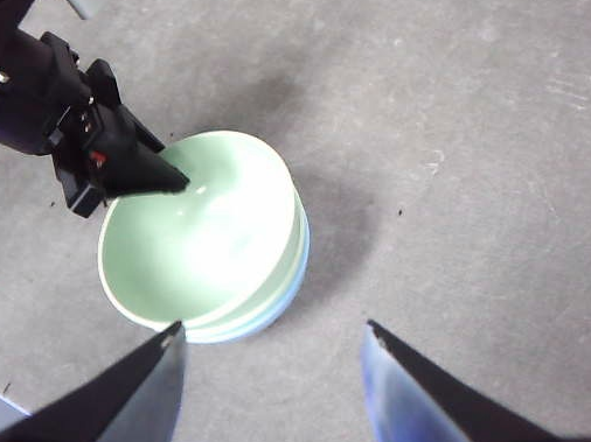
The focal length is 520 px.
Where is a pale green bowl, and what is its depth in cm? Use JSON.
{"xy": [202, 257], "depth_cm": 37.3}
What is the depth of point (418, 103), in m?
0.437
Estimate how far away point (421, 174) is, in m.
0.410
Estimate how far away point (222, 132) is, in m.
0.351
